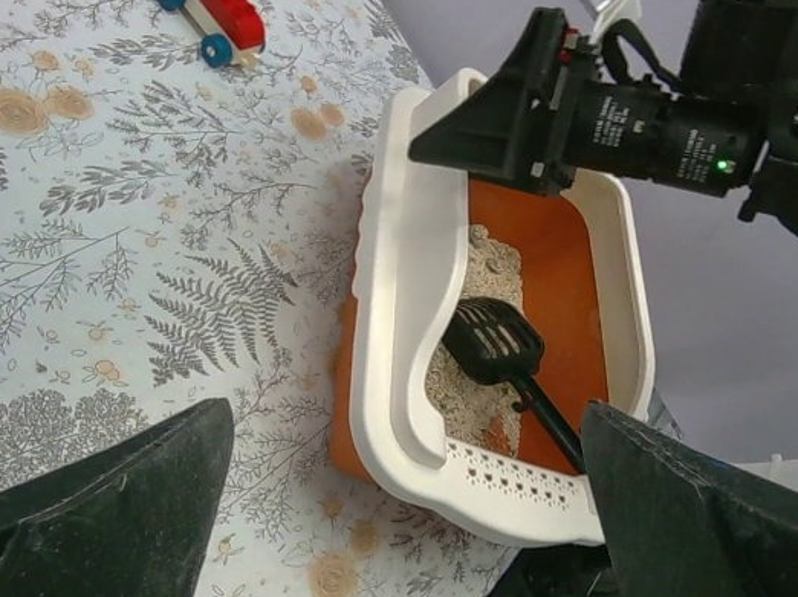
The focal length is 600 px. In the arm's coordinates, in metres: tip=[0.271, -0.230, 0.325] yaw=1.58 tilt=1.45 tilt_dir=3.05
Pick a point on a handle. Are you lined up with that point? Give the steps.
Handle: at (535, 400)
Spot straight below the gripper: (98, 576)
Offset right in the image ≈ 0.313 m
Offset up in the image ≈ 0.176 m
Image right, in the arm's axes = (cos(yaw), sin(yaw)) = (cos(1.58), sin(1.58)) = (-0.009, 1.000)
Image up, in the arm's axes = (-sin(yaw), cos(yaw)) = (-1.000, -0.009)
Move = offset right × image right + offset up × image up = 0.313 × (-0.009, 1.000) + 0.176 × (-1.000, -0.009) = (-0.179, 0.311) m
Goal = tip + move = (0.271, -0.230) + (-0.179, 0.311) = (0.092, 0.081) m
Distance to move = √((-0.179)² + 0.311²) = 0.359 m
Lined up (within 0.02 m)? 0.359 ≥ 0.02, so no
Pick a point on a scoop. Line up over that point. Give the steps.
Scoop: at (491, 339)
Spot straight below the gripper: (98, 576)
Offset right in the image ≈ 0.265 m
Offset up in the image ≈ 0.227 m
Image right, in the arm's axes = (cos(yaw), sin(yaw)) = (cos(1.58), sin(1.58)) = (-0.009, 1.000)
Image up, in the arm's axes = (-sin(yaw), cos(yaw)) = (-1.000, -0.009)
Move = offset right × image right + offset up × image up = 0.265 × (-0.009, 1.000) + 0.227 × (-1.000, -0.009) = (-0.229, 0.263) m
Goal = tip + move = (0.271, -0.230) + (-0.229, 0.263) = (0.042, 0.033) m
Distance to move = √((-0.229)² + 0.263²) = 0.349 m
Lined up already (within 0.02 m)? 0.349 ≥ 0.02, so no
